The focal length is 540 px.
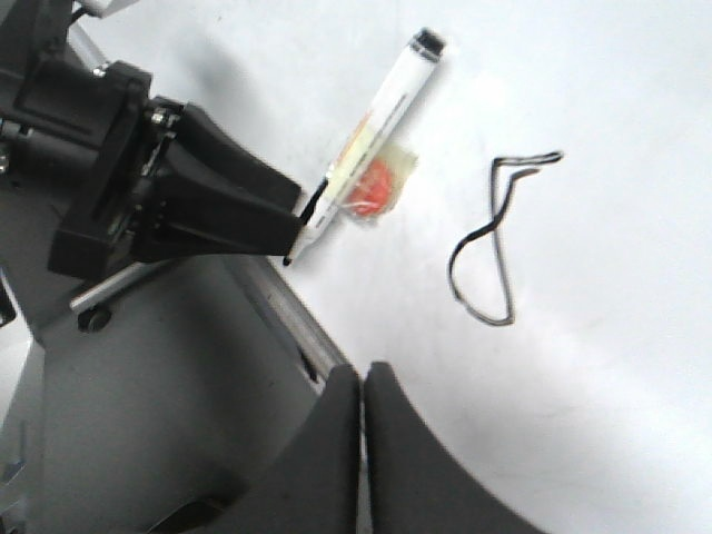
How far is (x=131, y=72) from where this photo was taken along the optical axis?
0.800 feet

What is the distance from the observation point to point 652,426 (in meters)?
0.209

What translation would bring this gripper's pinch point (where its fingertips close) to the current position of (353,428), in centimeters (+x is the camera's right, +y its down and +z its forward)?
(-0.2, -0.5, -3.2)

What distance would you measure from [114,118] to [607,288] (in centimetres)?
21.5

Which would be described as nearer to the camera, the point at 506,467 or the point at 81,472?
the point at 506,467

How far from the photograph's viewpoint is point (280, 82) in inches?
12.77

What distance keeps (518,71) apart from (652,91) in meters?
0.053

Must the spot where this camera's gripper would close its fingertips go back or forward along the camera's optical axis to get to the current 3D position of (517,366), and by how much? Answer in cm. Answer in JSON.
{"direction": "forward", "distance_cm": 12.5}

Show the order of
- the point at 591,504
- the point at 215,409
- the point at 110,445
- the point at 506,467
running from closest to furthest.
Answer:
the point at 591,504, the point at 506,467, the point at 215,409, the point at 110,445

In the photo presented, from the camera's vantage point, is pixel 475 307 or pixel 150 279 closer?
pixel 475 307

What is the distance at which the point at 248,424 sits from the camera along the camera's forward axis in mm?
1047

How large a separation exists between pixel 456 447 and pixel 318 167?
16.6 centimetres

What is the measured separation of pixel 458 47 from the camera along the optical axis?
249 millimetres

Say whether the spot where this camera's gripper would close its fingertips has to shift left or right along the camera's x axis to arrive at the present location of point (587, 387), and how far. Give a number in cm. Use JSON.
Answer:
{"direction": "right", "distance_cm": 9.2}

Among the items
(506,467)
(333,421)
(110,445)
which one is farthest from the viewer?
(110,445)

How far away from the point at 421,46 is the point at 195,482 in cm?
106.2

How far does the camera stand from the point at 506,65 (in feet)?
0.771

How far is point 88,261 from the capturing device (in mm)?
213

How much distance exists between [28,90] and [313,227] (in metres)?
0.137

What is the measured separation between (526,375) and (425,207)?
9.1cm

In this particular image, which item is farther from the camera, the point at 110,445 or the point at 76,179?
the point at 110,445

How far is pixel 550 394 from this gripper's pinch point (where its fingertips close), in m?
0.144

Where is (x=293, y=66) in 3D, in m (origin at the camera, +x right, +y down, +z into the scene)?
(-0.039, -0.110, 0.317)

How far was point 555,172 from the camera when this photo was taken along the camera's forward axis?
0.226m

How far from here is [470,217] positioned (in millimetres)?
252

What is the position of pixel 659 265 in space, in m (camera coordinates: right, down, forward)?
(0.111, 0.004, 0.205)

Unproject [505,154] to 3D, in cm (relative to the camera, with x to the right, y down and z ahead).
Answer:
(6.4, -4.4, 23.9)
